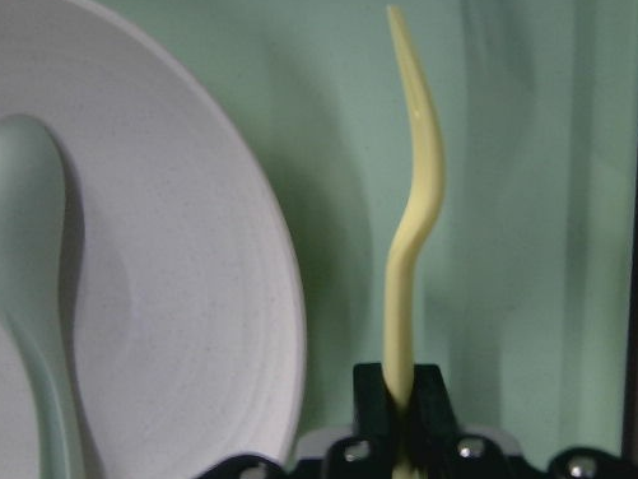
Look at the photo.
- the round off-white plate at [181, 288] along-axis offset from fingertips: 0.029 metres
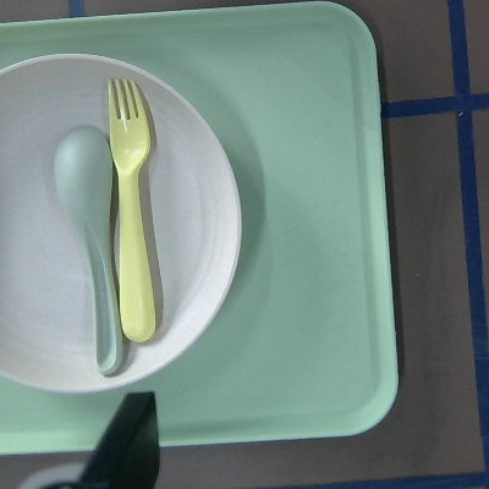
- the round off-white plate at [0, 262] along-axis offset from fingertips: 0.193 metres
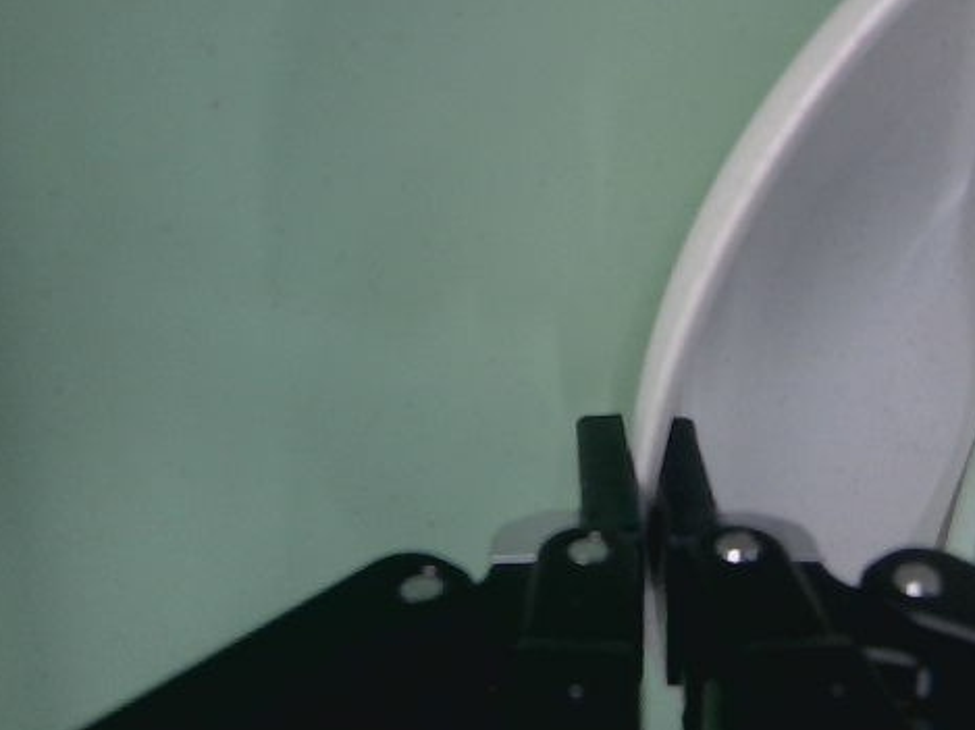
- the round off-white plate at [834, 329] along-axis offset from fingertips: 0.019 metres
